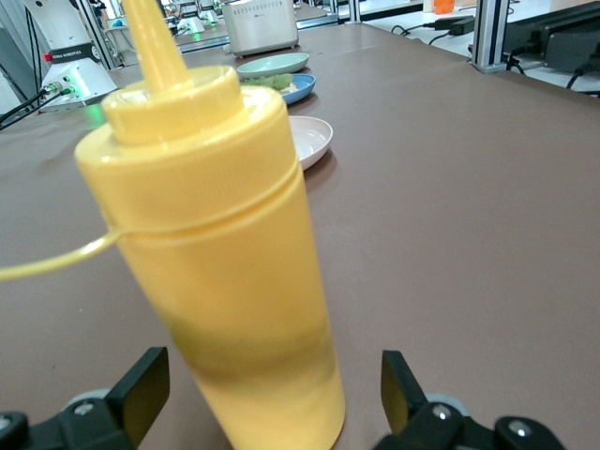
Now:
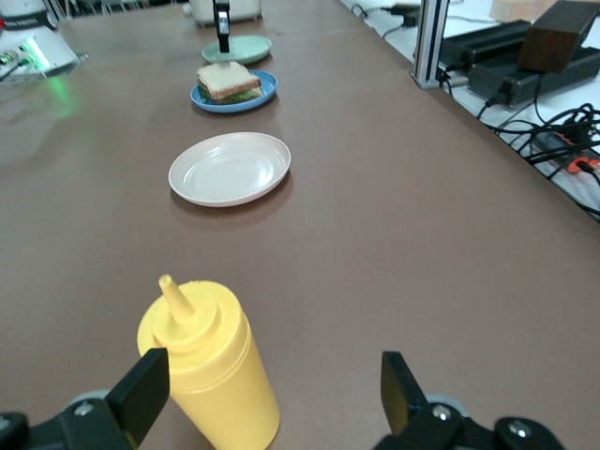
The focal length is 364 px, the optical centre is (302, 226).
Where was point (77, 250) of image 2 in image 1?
[63, 241]
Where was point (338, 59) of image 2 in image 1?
[382, 62]
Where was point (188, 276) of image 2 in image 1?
hidden
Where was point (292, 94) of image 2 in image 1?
[332, 91]
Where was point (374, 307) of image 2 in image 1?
[474, 293]
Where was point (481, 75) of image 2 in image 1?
[562, 45]
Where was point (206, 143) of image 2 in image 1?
hidden
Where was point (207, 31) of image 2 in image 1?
[245, 59]
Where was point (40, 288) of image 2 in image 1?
[5, 282]
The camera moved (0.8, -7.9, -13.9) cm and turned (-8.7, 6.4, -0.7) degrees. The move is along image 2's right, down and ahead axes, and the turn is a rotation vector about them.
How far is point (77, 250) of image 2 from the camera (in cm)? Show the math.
Same point in image 1: (63, 241)
Lens distortion: small
With the camera's turn undone = (63, 241) rotated by (8.7, -6.4, 0.7) degrees = (-2, 181)
Shift in x = -2 − 77 = -79 px
Pixels from centre = -2 − 302 = -304 px
Depth = (focal length × move right − pixels from centre × move ahead) / shift = (364 × 0.8 − (-304) × (-13.9)) / (-79) = (291.2 − 4225.6) / (-79) = -3934.4 / (-79) = 49.8 cm
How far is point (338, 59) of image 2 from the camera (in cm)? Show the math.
Same point in image 1: (382, 62)
Lens distortion: small
With the camera's turn undone = (382, 62) rotated by (8.7, -6.4, 0.7) degrees = (348, -5)
Shift in y = -5 − 59 = -64 px
Pixels from centre = -5 − 226 = -231 px
Depth = (focal length × move down − pixels from centre × move ahead) / shift = (364 × (-7.9) − (-231) × (-13.9)) / (-64) = (-2875.6 − 3210.9) / (-64) = -6086.5 / (-64) = 95.1 cm
